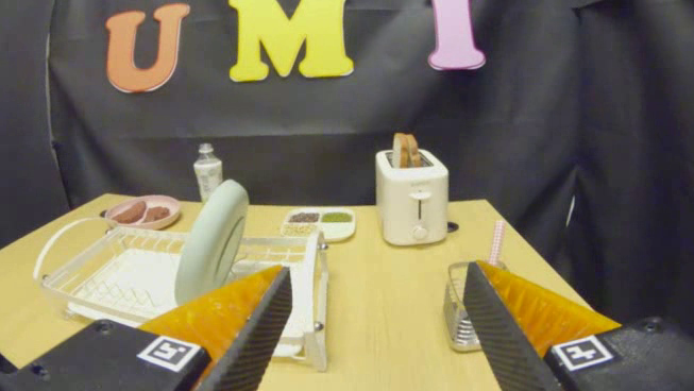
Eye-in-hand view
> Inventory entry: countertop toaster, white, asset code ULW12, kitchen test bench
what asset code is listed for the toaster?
ULW12
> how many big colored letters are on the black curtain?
three
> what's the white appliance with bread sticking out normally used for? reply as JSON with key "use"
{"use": "toasting bread"}
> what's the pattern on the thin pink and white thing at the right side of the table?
stripes
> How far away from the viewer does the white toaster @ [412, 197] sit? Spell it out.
sixty-two centimetres
